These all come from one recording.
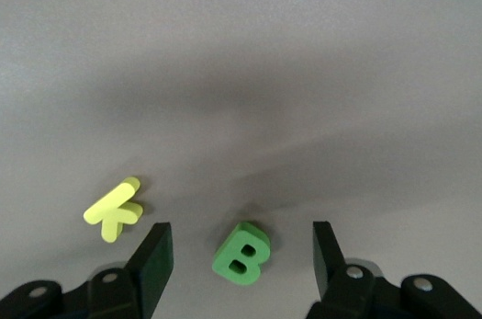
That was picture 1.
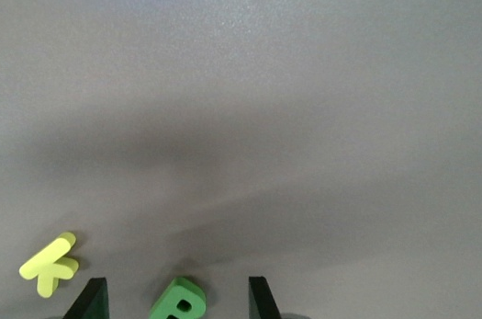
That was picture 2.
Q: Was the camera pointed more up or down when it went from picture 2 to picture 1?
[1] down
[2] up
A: 1
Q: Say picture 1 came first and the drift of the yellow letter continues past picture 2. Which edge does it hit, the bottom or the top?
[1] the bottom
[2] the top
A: 1
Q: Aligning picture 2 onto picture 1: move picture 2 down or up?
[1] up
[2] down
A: 1
